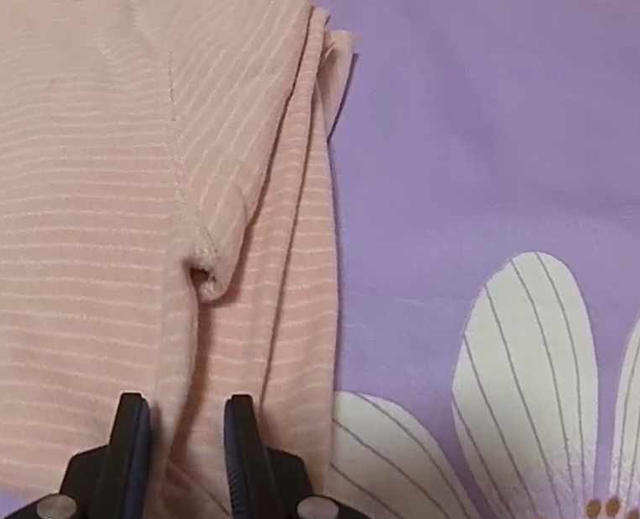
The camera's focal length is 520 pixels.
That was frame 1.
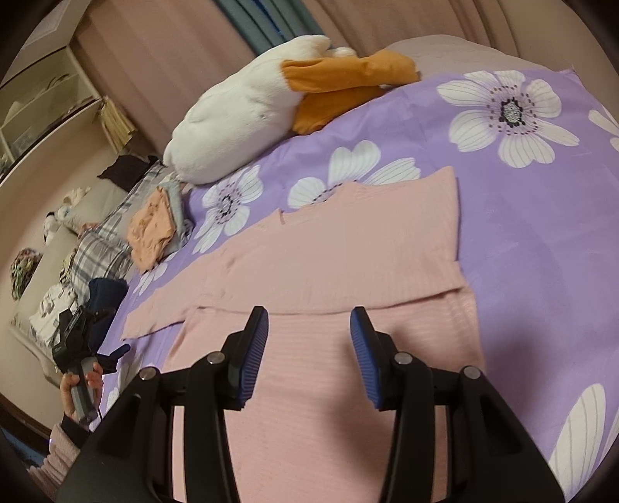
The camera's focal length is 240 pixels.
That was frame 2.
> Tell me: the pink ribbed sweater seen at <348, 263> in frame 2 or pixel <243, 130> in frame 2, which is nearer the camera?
the pink ribbed sweater seen at <348, 263> in frame 2
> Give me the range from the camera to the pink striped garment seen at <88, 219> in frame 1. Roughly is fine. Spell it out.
fourteen centimetres
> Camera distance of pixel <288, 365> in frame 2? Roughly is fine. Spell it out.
nineteen centimetres
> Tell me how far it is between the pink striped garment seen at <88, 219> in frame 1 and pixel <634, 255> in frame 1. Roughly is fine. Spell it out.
twenty centimetres
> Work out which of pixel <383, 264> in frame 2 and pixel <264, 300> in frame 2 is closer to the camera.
pixel <383, 264> in frame 2
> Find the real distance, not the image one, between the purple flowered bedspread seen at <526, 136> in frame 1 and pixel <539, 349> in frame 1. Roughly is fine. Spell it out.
ten centimetres
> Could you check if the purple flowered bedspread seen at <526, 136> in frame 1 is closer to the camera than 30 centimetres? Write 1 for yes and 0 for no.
1
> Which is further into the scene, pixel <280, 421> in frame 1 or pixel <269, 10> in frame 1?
pixel <269, 10> in frame 1
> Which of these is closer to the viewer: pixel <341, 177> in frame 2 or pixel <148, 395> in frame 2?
pixel <148, 395> in frame 2
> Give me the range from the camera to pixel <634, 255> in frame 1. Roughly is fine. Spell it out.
eighteen centimetres
